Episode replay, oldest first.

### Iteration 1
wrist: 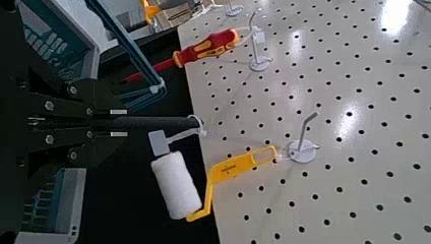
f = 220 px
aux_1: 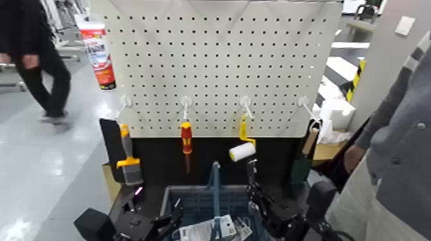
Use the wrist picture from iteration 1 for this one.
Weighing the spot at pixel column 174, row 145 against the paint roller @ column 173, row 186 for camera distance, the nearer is the paint roller @ column 173, row 186.

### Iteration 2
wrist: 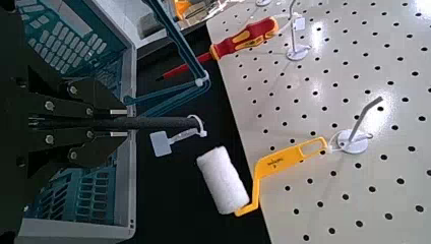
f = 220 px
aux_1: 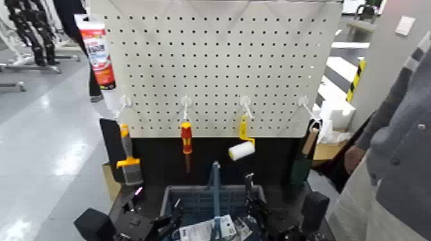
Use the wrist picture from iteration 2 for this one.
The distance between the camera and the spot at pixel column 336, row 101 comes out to 0.304 m.
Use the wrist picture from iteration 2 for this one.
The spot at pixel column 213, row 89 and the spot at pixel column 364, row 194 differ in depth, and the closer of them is the spot at pixel column 364, row 194.
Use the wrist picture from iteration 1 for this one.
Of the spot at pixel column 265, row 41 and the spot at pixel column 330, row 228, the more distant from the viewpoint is the spot at pixel column 265, row 41.
